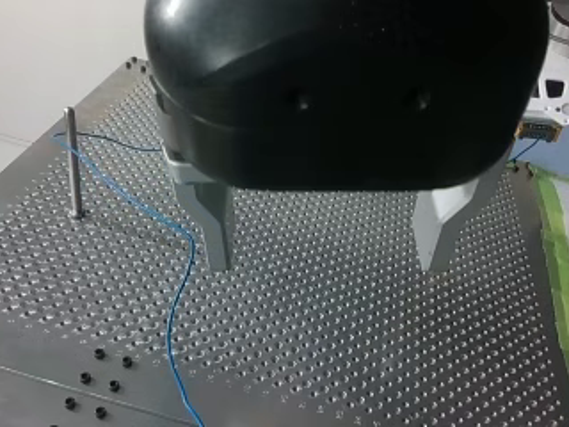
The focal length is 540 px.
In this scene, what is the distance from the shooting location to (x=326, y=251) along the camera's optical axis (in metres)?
0.754

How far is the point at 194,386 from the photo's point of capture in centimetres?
55.3

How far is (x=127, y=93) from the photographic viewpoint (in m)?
0.986

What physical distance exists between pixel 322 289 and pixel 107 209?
1.019ft

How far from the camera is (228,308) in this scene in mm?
641

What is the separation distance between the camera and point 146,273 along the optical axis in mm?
661

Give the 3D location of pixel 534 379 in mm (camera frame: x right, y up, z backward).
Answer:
(301, -200, -646)

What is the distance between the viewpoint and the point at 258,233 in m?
0.757

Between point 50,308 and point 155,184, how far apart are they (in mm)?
260

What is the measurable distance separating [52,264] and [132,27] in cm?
107.9

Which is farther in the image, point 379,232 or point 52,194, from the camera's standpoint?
point 379,232

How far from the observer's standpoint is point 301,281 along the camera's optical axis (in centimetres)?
70.0

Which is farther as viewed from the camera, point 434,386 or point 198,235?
point 198,235

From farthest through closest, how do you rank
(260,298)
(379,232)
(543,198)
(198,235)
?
1. (543,198)
2. (379,232)
3. (198,235)
4. (260,298)

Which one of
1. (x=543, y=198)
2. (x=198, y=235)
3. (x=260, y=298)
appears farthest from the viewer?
(x=543, y=198)

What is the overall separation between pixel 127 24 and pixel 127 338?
1196mm

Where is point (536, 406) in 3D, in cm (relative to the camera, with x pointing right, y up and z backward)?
(28.9, -22.2, -61.6)

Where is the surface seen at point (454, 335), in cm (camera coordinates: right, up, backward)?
(21.5, -15.4, -67.8)

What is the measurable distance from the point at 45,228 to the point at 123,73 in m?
0.452

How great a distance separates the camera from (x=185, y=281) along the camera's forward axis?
2.075ft

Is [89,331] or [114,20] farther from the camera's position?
[114,20]

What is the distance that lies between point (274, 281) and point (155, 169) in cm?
27.5

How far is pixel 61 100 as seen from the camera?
1.741 meters
